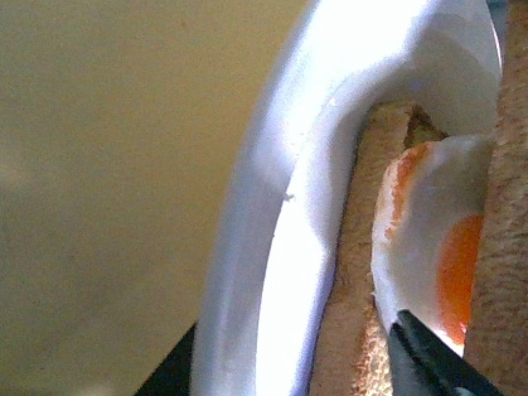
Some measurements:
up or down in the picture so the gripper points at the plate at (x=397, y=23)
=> up
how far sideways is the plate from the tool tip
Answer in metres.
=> 0.026 right
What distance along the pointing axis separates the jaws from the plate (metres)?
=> 0.060
